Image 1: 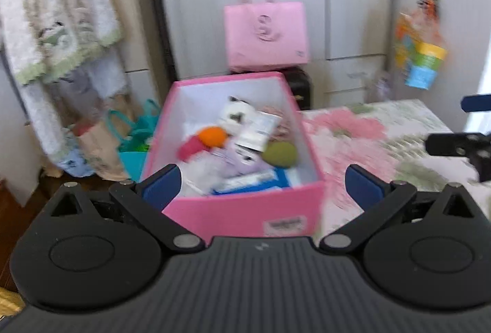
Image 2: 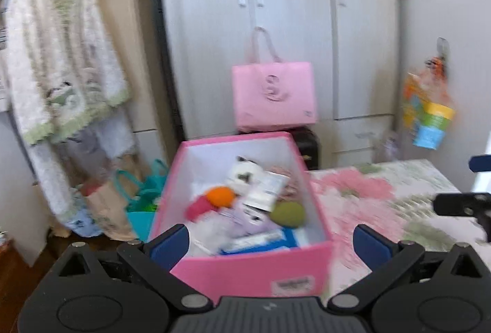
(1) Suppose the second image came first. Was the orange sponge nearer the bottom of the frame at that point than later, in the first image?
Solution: yes
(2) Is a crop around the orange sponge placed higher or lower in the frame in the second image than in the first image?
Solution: lower
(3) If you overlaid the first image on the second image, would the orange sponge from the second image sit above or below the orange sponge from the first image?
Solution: below
